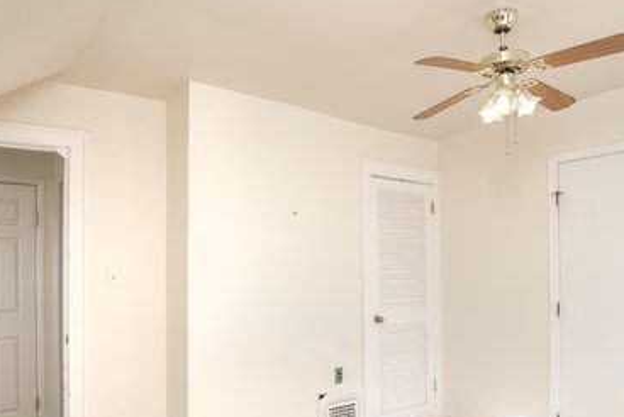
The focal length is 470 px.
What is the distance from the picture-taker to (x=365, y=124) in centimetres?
367

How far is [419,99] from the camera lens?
315cm

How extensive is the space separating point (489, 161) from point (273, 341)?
214cm

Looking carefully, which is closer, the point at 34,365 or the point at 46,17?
the point at 46,17

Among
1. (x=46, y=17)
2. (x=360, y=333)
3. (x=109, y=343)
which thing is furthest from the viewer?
(x=360, y=333)

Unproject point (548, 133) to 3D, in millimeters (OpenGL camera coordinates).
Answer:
(1636, 504, -3343)

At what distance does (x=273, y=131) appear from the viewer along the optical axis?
10.4 ft

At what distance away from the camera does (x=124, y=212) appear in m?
2.99

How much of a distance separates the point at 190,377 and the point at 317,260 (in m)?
1.15

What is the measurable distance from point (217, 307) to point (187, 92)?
50.6 inches

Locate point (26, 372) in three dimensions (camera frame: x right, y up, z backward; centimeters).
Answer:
(-221, -128, -356)

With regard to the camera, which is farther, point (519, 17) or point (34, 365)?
point (34, 365)

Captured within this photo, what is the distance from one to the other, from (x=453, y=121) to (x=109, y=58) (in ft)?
7.69

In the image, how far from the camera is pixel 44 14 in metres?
1.81

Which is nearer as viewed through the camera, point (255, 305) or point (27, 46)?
point (27, 46)

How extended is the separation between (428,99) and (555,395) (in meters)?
2.17

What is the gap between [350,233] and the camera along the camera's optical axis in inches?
138

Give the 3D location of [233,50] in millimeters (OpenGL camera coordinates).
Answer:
(-395, 780, -2492)

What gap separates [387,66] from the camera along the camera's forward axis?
106 inches

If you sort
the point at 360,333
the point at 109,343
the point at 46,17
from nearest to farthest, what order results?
the point at 46,17, the point at 109,343, the point at 360,333

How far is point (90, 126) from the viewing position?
9.66ft

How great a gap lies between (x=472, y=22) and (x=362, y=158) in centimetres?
154

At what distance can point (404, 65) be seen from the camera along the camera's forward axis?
2663 millimetres
